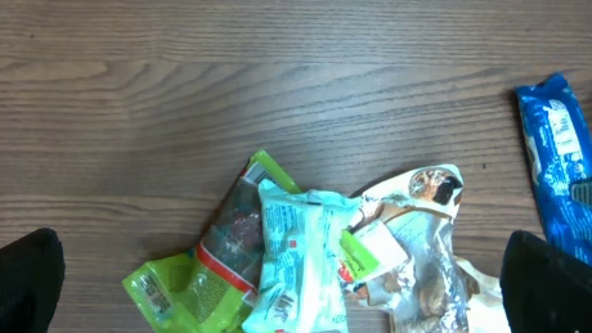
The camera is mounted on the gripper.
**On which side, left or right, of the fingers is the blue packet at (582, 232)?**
right

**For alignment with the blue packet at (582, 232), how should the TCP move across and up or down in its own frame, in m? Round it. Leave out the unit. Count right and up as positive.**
(0.27, -0.19)

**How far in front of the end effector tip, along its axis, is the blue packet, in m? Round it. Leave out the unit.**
0.21

